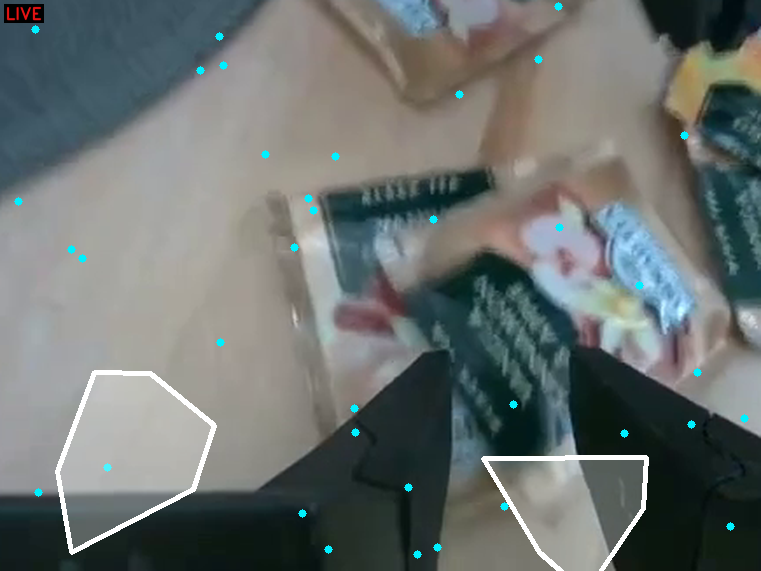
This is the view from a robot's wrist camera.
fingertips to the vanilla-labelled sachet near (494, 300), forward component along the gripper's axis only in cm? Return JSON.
{"answer_cm": 1.5}
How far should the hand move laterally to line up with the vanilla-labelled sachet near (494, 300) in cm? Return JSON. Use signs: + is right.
{"right_cm": -0.2}
